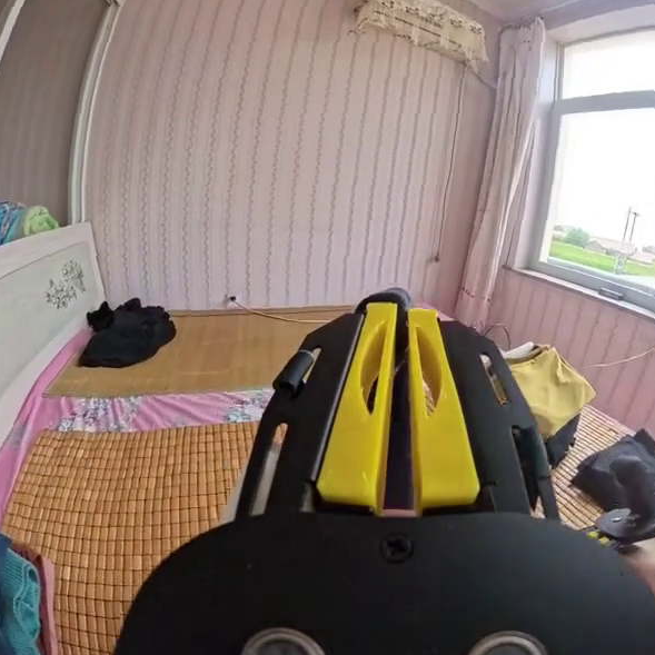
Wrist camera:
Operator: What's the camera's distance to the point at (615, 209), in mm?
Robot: About 1372 mm from the camera.
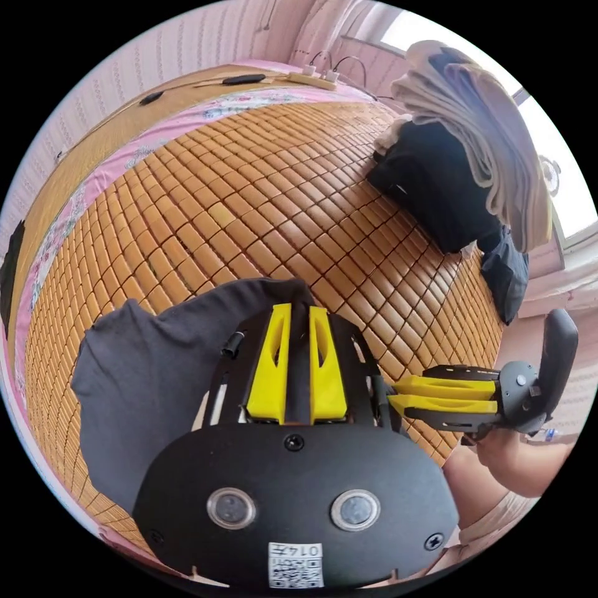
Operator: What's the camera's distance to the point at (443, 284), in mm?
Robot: About 254 mm from the camera.
